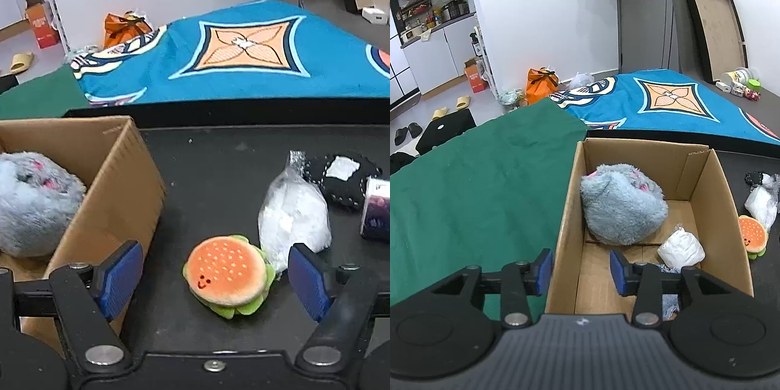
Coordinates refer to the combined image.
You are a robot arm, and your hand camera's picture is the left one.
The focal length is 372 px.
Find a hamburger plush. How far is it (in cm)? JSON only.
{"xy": [227, 275], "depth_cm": 22.0}
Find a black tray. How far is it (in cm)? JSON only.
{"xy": [303, 114], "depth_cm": 34.9}
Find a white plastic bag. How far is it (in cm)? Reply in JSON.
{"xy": [293, 216], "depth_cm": 23.9}
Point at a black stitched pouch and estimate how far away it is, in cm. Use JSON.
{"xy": [345, 179], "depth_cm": 27.4}
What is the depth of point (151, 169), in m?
0.264
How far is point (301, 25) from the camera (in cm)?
53.0
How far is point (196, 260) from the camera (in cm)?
23.5
